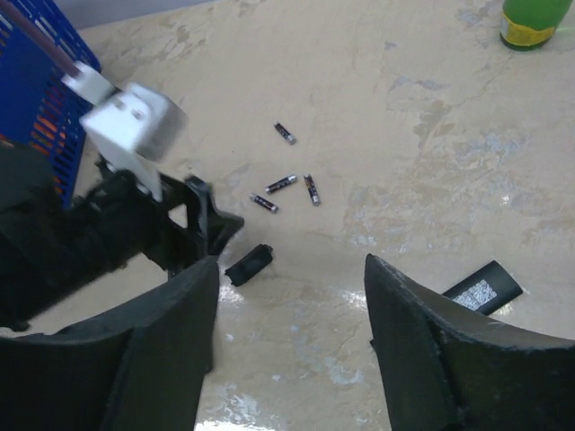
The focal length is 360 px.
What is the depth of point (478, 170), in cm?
40.2
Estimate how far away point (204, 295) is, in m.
0.125
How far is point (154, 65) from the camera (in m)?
0.628
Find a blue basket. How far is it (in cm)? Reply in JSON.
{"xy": [40, 111], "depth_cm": 51.3}
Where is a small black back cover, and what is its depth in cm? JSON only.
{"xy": [490, 287], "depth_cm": 34.0}
